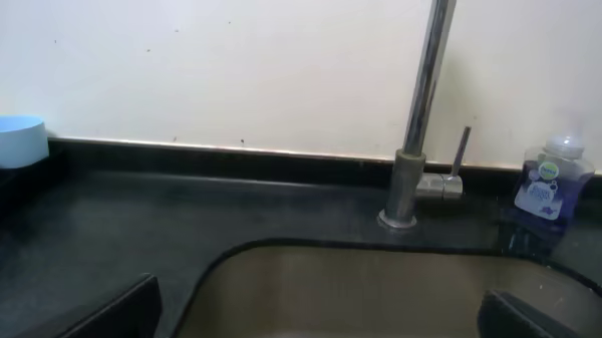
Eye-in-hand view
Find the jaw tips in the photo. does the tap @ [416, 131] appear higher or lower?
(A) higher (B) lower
A
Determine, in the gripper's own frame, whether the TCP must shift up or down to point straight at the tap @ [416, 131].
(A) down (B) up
A
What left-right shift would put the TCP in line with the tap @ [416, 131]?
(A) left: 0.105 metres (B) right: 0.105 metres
B
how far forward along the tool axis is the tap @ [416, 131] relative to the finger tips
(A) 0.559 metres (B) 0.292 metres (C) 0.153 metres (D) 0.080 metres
B
